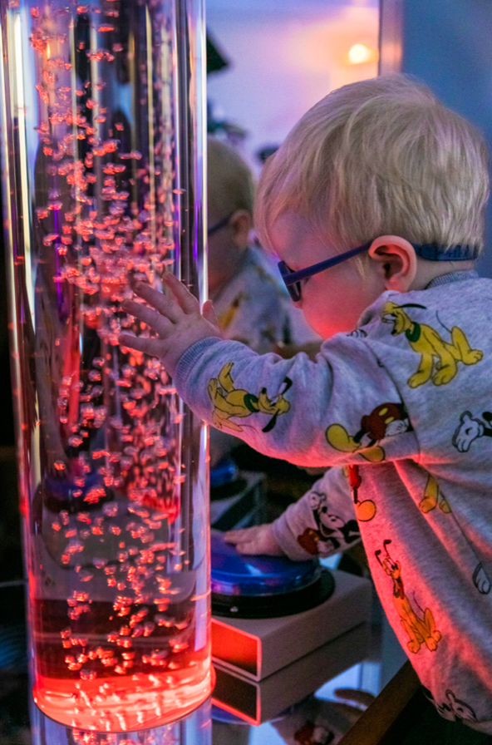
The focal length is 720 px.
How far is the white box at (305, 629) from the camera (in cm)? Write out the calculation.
Endpoints: (212, 657), (372, 596)
Actual span ≈ 15.7 cm
Span in pixels = sqrt((372 - 212)^2 + (657 - 596)^2) = 171 px
Distance from the camera = focal length * actual span / span in pixels = 720 * 15.7 / 171 = 66.1 cm
